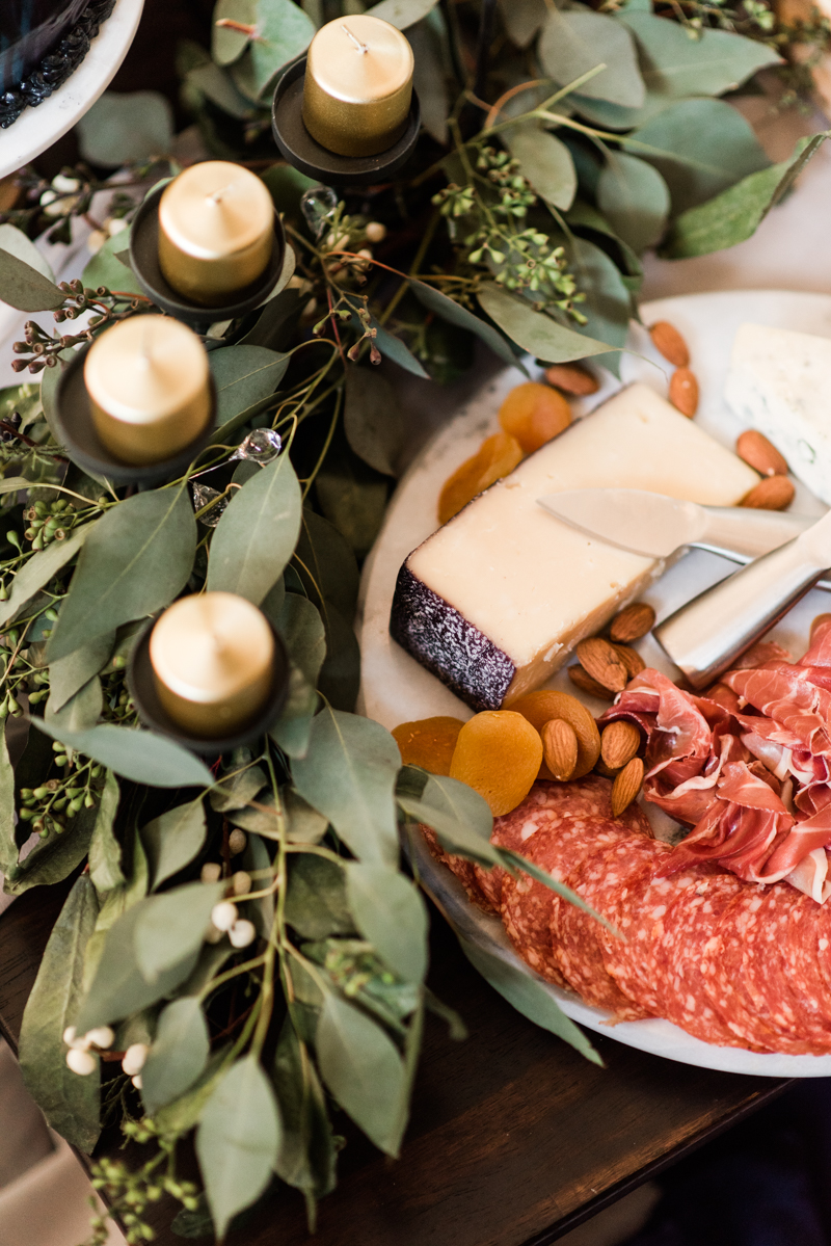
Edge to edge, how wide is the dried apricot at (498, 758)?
3.7 centimeters
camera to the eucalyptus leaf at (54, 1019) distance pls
44.5 centimeters
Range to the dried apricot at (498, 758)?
49.5 centimeters
